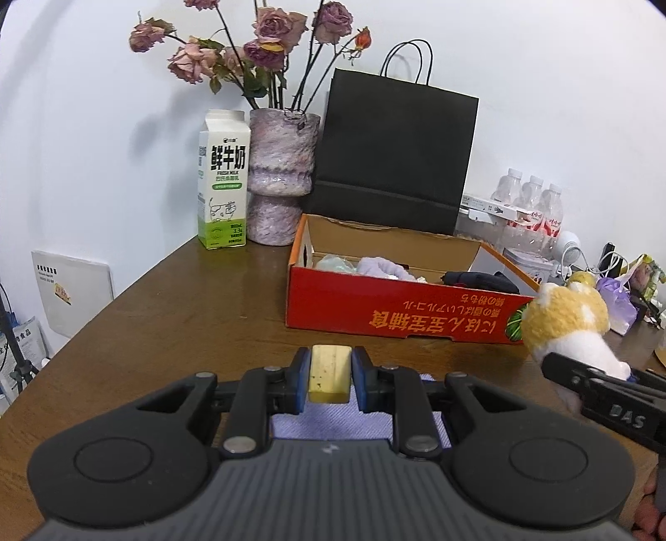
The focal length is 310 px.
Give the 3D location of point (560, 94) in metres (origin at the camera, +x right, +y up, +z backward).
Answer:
(0.526, 0.422, -0.473)

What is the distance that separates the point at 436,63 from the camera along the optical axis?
488 mm

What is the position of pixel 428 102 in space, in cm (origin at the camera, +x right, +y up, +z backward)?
(15.8, 28.5, -43.2)

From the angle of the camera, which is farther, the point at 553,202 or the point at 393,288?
the point at 553,202

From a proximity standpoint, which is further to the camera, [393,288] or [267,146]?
[267,146]

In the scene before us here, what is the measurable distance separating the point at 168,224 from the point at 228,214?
10.66 inches

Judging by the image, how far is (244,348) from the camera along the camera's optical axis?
278 mm

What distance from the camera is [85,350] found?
22.2 cm

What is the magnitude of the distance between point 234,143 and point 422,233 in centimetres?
33.9

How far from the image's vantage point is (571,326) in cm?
16.5

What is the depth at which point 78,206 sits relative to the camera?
2.071 ft

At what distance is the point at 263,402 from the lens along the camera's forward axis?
0.077 meters

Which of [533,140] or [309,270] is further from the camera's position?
[533,140]

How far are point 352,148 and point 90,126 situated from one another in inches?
26.86

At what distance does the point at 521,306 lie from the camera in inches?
12.33

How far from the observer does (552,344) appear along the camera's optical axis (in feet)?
0.565

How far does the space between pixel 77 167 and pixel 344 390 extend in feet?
2.956
